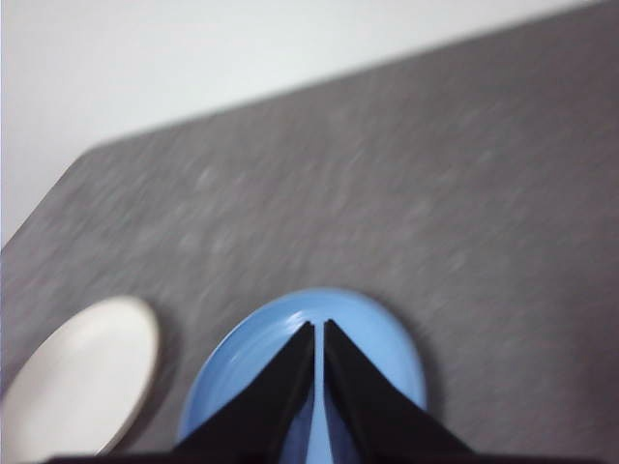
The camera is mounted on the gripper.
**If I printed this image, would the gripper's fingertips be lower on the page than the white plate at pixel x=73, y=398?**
no

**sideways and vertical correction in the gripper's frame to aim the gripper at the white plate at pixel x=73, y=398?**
left: 25.5cm / down: 25.8cm

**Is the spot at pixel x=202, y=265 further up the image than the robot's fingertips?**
yes

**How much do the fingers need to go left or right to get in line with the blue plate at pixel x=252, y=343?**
left: 5.9cm

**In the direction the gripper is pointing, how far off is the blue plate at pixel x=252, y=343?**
22.7cm

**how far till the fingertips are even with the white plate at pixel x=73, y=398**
26.0cm

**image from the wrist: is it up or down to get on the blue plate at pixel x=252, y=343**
down

